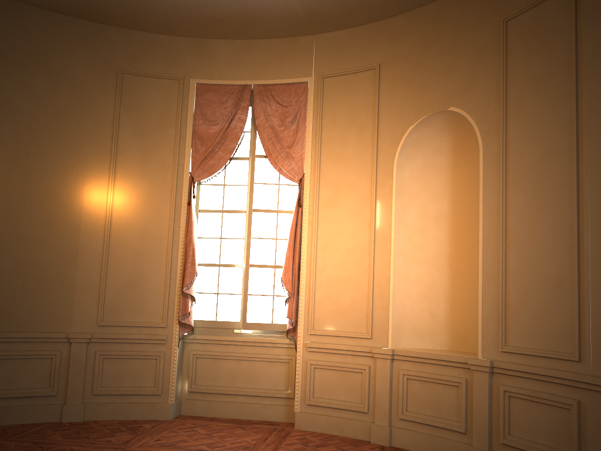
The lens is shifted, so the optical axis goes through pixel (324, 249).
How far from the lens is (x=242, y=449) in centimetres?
454

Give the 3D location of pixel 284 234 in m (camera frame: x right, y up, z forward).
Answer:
(-0.45, 0.17, 5.83)

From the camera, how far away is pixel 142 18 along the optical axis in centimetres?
560

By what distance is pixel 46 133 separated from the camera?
5.42 metres

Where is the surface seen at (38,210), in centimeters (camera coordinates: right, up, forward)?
(-293, 40, 533)

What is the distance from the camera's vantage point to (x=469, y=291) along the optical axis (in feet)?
16.4

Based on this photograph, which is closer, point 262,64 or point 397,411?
point 397,411

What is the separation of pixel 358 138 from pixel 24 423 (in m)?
4.39

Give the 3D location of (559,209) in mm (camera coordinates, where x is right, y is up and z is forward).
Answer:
(1729, 296, 3837)

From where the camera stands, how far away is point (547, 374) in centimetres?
376

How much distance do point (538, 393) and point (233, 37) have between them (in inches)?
190

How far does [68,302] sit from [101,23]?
10.0 ft

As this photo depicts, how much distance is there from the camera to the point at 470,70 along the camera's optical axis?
15.4 feet

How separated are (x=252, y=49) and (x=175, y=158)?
1.53 meters

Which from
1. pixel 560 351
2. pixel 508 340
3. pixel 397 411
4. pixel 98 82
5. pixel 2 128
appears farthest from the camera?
pixel 98 82

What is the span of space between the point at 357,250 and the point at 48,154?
336 cm

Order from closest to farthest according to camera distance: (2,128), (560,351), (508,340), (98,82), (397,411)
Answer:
(560,351) → (508,340) → (397,411) → (2,128) → (98,82)

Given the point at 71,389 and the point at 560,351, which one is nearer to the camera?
the point at 560,351

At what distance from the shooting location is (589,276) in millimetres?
3555

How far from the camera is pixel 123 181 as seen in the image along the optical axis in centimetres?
568

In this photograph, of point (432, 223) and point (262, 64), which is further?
point (262, 64)

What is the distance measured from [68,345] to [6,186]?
1.72 m

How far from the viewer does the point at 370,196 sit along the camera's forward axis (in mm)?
5292
